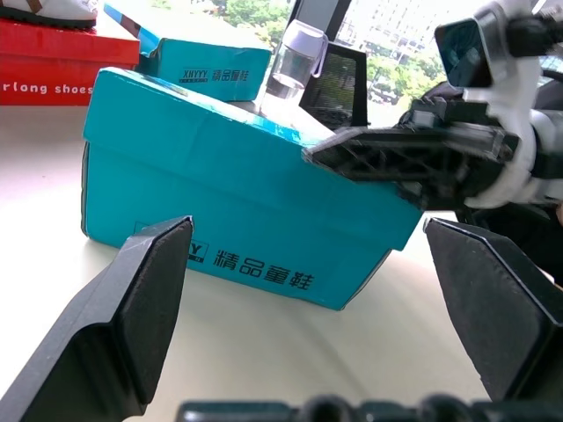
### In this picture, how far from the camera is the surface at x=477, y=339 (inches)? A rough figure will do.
around 3 inches

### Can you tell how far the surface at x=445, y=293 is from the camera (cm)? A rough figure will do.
around 9 centimetres

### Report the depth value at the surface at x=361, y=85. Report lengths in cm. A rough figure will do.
around 92 centimetres

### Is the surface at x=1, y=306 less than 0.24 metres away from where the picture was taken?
yes

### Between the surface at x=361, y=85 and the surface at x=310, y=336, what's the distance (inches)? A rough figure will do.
around 32 inches

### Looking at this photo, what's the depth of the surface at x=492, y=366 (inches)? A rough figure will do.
around 3 inches

